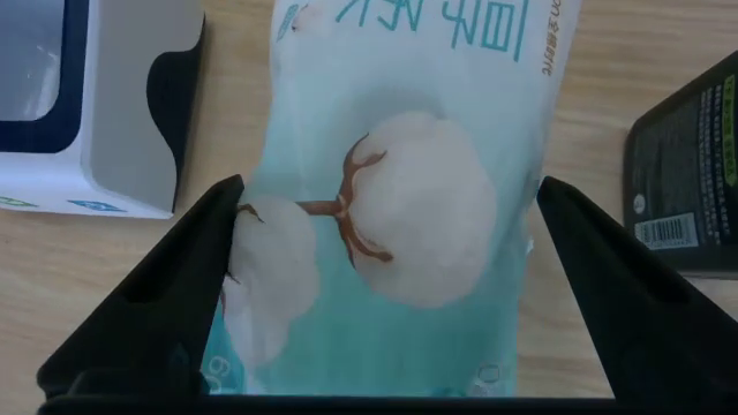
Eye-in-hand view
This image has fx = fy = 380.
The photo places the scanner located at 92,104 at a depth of 14 cm.
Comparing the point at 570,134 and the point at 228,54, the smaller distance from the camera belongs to the point at 570,134.
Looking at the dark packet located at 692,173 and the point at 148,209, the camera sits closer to the dark packet located at 692,173.
